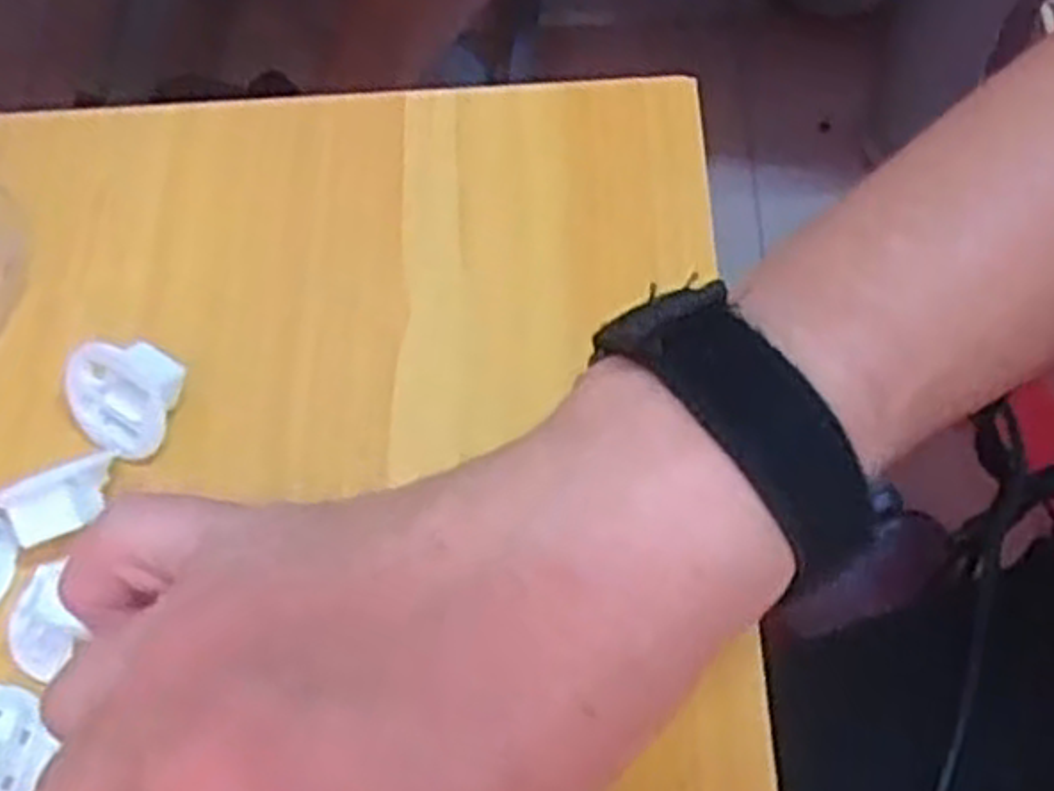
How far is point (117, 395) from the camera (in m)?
0.333
